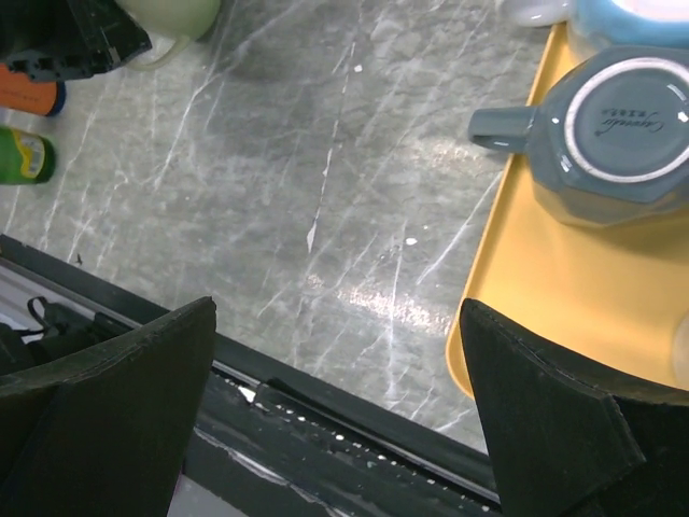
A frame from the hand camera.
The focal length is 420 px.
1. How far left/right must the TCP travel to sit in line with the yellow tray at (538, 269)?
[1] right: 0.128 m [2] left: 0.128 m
1
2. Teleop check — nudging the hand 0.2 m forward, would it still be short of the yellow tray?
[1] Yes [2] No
2
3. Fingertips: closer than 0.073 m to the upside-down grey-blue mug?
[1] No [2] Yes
1
